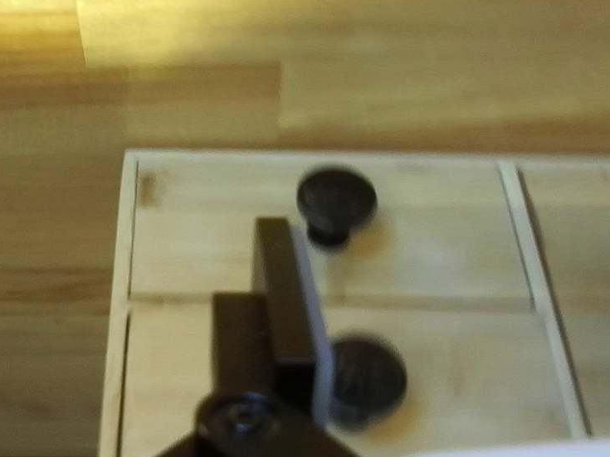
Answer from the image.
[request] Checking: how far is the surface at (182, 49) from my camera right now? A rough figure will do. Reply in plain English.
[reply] 34 cm from the camera.
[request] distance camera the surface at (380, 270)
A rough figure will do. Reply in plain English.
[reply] The surface at (380, 270) sits about 33 cm away.
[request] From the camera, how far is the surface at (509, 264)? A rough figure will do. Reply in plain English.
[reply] Estimated at 34 cm.
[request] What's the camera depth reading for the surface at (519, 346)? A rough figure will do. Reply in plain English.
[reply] The camera is 31 cm from the surface at (519, 346).
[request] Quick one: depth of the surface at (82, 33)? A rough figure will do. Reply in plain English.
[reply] Roughly 33 cm from the viewpoint.
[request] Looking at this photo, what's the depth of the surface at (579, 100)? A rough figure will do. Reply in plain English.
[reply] It's roughly 38 cm from the lens.
